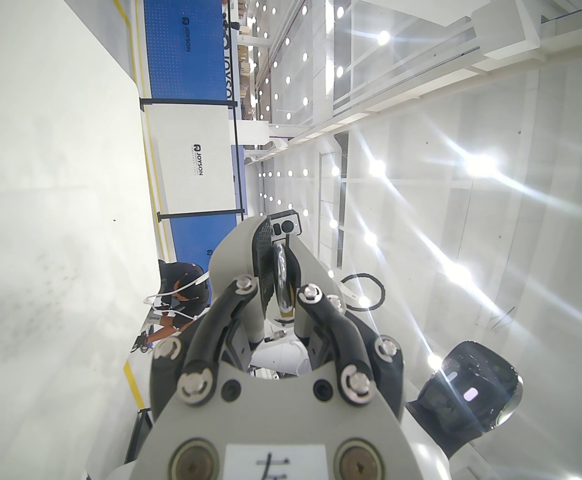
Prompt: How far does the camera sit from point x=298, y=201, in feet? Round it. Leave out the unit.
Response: 22

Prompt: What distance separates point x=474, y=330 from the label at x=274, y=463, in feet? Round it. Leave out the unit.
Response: 18

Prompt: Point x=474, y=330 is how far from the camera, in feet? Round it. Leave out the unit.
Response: 12

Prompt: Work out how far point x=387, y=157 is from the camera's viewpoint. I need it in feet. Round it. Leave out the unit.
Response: 15

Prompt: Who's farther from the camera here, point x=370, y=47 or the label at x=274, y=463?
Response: point x=370, y=47

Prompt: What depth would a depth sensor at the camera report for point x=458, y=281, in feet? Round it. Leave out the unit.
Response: 13

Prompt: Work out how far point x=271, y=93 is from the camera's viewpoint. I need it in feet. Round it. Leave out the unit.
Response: 20

